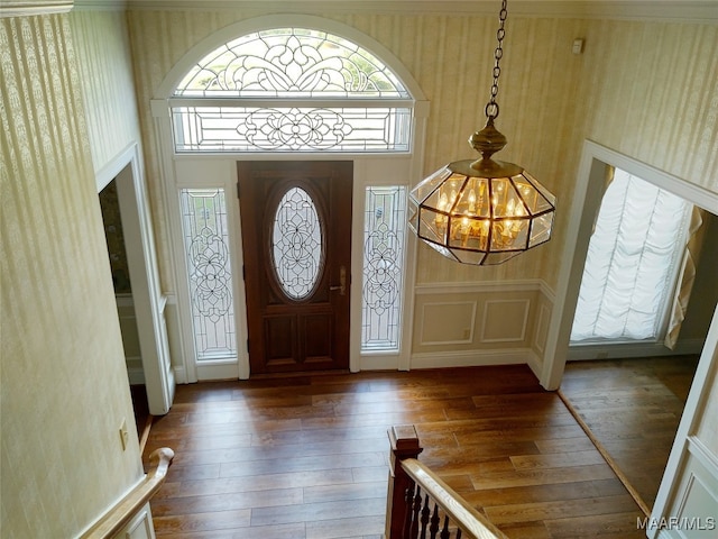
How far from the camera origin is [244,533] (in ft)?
11.8

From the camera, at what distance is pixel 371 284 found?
194 inches

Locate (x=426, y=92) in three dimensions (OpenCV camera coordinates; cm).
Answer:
(51, -132, 428)

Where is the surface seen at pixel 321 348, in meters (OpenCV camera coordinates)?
(-0.34, 0.71, 5.13)

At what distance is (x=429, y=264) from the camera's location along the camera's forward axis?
4.88 meters

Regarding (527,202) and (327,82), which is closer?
(527,202)

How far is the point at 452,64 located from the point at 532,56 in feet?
2.00

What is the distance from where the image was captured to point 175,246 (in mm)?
4492

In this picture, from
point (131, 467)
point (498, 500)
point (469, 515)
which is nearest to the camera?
point (469, 515)

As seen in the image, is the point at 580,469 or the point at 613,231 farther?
the point at 613,231

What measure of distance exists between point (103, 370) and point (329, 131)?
2.52 m

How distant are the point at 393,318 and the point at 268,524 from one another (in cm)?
208

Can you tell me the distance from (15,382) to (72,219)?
2.44 feet

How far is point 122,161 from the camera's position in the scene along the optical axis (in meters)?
3.53

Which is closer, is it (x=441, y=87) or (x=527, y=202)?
(x=527, y=202)

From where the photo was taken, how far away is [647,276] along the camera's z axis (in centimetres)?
534

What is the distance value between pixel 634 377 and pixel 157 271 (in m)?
4.34

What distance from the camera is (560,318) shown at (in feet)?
15.7

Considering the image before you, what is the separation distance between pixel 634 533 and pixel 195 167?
3.94 m

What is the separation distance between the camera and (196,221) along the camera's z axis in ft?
14.8

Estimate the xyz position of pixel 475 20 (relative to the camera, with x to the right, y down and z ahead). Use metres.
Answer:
(0.83, -1.78, 4.09)

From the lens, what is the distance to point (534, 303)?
518 cm

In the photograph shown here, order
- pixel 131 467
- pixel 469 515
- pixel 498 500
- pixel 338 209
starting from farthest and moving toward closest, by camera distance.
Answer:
pixel 338 209, pixel 498 500, pixel 131 467, pixel 469 515
